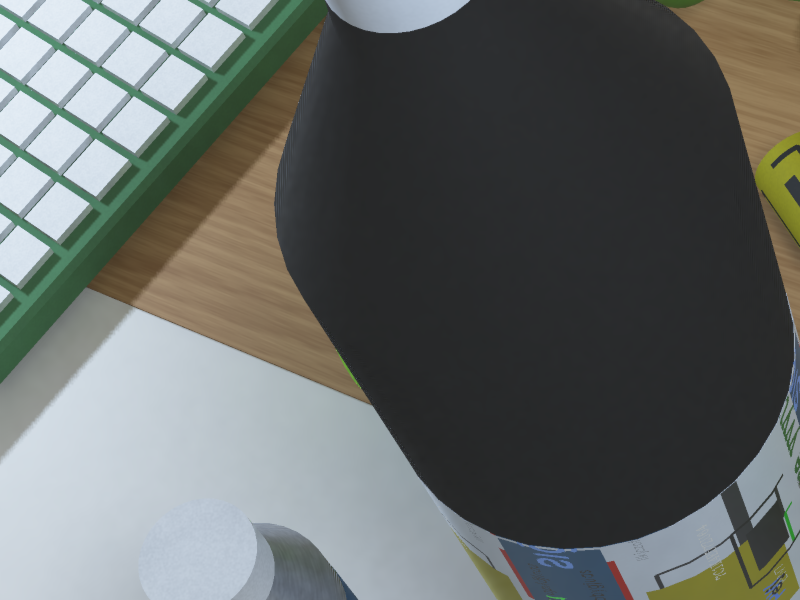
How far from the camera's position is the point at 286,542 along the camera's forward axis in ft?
1.82

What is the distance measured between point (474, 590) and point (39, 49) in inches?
9.85

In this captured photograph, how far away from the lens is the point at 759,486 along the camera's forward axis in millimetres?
466

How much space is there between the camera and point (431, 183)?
37.3 centimetres

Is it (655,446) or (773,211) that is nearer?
(655,446)

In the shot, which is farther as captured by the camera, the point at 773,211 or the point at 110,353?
the point at 110,353

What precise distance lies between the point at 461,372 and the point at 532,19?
2.58 inches

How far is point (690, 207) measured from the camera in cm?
39.0

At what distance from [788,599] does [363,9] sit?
0.720 ft

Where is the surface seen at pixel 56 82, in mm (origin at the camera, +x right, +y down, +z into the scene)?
(-114, -72, 745)

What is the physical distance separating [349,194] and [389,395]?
1.95 inches

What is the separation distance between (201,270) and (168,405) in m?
0.05

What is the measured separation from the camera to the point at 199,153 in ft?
2.40

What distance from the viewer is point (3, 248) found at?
71.6 cm

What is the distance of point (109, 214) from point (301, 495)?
0.12m

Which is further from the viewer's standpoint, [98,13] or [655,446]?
[98,13]

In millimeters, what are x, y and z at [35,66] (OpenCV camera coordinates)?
(-122, -78, 752)

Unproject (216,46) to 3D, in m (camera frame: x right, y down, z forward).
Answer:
(-0.060, -0.083, 0.733)

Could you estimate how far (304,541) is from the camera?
0.56 meters

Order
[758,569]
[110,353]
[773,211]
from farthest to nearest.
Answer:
[110,353], [773,211], [758,569]

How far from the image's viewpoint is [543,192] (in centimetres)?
37.5

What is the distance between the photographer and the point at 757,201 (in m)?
0.42

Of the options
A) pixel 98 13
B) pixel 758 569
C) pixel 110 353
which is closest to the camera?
pixel 758 569
